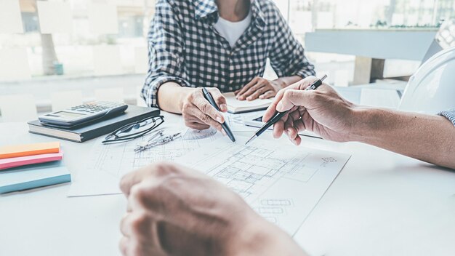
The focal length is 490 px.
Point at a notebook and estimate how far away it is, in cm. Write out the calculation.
Pixel: (95, 126)
Opposite edges: (28, 131), (159, 113)
Apparent size = sqrt((159 - 28)**2 + (131 - 113)**2) = 132 px
Actual size ~ 20.5 cm
Distance from the camera = focal length * actual size / apparent size = 490 * 20.5 / 132 = 76.1 cm
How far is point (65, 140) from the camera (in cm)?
72.9
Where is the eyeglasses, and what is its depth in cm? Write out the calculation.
Pixel: (134, 130)
Opposite edges: (102, 142), (163, 118)
Apparent size = sqrt((163 - 102)**2 + (142 - 118)**2) = 66 px
Actual size ~ 10.2 cm
Distance from the camera = focal length * actual size / apparent size = 490 * 10.2 / 66 = 75.7 cm
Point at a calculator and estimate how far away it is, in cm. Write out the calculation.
Pixel: (82, 114)
Opposite edges: (41, 121), (127, 105)
Apparent size = sqrt((127 - 41)**2 + (121 - 105)**2) = 87 px
Actual size ~ 13.9 cm
Distance from the camera = focal length * actual size / apparent size = 490 * 13.9 / 87 = 78.3 cm
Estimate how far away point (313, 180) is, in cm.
59.0
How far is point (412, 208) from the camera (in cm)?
53.8
